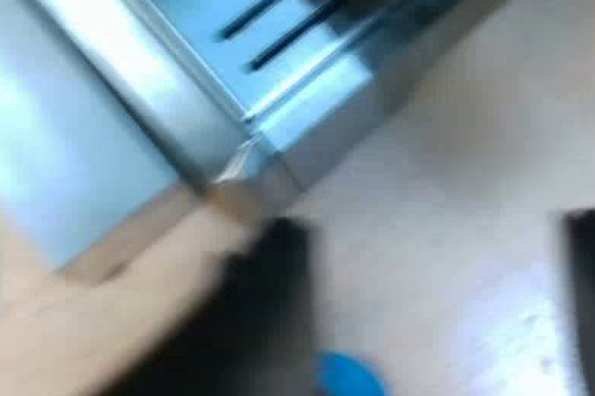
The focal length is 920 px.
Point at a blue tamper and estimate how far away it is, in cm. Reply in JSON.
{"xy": [355, 393], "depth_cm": 33.3}
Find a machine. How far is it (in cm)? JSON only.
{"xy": [89, 71], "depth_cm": 32.6}
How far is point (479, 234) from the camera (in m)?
0.368
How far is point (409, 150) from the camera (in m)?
0.377
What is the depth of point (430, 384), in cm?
35.0
